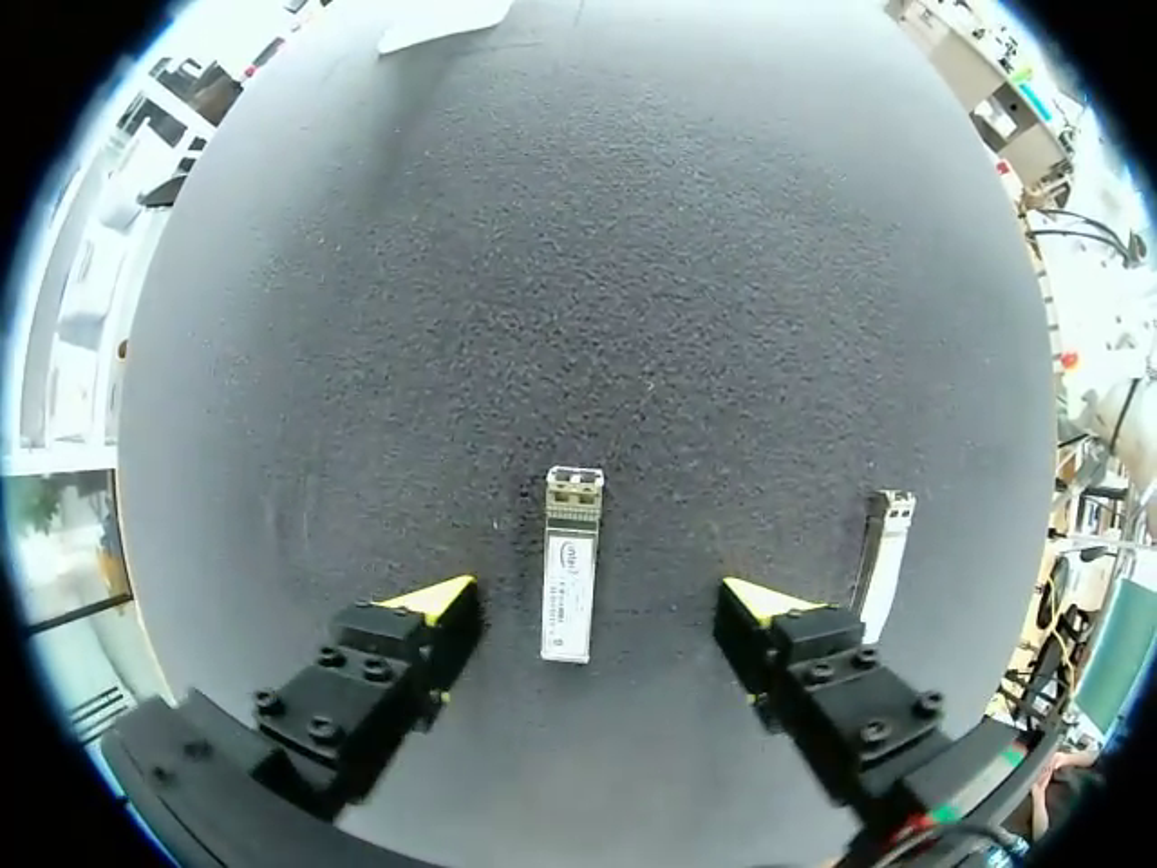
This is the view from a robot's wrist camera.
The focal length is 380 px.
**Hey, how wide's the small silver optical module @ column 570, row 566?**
1.4 centimeters wide.

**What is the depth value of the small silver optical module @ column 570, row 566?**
I'd say 9.4 centimeters.

